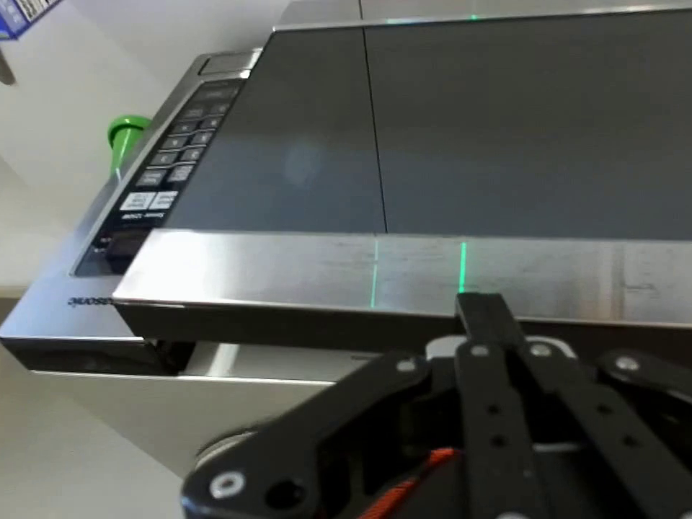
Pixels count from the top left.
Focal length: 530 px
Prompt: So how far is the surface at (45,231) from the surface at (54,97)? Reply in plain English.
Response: The surface at (45,231) and the surface at (54,97) sit about 27 cm from each other.

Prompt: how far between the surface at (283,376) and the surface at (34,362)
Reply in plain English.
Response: From the surface at (283,376) to the surface at (34,362) it is 14 cm.

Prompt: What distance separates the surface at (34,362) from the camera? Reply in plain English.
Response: The estimated depth of the surface at (34,362) from the camera is 29 cm.

